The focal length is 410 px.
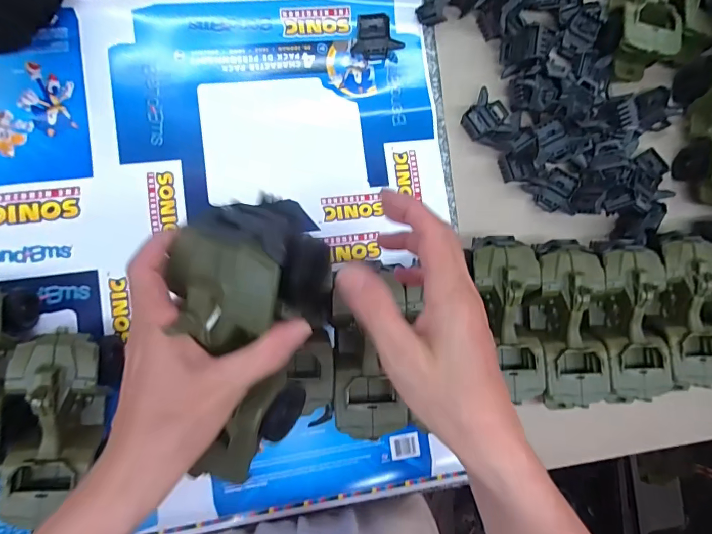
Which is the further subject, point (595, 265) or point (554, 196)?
point (554, 196)

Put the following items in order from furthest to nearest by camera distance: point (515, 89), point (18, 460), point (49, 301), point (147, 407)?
point (515, 89), point (49, 301), point (18, 460), point (147, 407)

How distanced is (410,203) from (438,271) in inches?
1.64

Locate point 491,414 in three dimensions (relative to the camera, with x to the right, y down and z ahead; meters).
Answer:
(0.069, 0.075, 0.207)

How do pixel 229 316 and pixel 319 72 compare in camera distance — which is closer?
pixel 229 316

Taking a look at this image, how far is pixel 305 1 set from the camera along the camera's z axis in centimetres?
51.3

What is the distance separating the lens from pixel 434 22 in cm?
51.0

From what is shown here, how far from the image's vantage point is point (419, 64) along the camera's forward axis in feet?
1.737

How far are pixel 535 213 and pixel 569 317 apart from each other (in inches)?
5.71

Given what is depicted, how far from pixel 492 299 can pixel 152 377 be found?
36.8cm

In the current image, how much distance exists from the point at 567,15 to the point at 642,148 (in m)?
0.206

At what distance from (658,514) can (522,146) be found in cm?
138.6

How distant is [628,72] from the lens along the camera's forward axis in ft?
1.731

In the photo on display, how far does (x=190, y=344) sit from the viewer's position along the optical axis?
0.730 ft

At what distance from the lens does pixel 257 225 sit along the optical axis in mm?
229

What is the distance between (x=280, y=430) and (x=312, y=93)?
0.394m

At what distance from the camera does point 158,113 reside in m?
0.482

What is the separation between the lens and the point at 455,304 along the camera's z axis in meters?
0.208

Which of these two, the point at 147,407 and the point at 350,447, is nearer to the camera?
the point at 147,407

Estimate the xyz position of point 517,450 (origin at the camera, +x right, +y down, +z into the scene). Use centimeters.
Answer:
(8.3, 9.5, 21.1)

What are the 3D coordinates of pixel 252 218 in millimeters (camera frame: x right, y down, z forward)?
(-59, -28, 233)

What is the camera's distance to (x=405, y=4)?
0.523 metres

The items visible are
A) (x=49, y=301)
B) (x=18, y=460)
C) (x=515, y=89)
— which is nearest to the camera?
(x=18, y=460)
